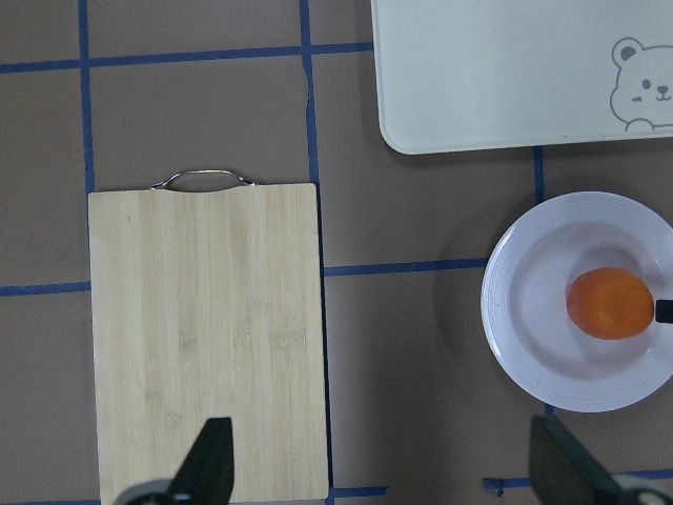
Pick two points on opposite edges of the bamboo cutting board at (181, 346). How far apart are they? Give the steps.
Actual span ≈ 24.5 cm
Edge pixels: (94, 351), (323, 340)
Span in pixels = √((323 − 94)² + (351 − 340)²) = 229 px
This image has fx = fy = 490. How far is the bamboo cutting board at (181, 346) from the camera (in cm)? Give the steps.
Depth = focal length × actual span / span in pixels = 490 × 24.5 / 229 = 52.4 cm
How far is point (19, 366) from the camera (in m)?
0.527
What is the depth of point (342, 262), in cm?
52.5
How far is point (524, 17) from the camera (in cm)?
51.9
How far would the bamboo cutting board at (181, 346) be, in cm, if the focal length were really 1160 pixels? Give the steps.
Depth = focal length × actual span / span in pixels = 1160 × 24.5 / 229 = 124.1 cm
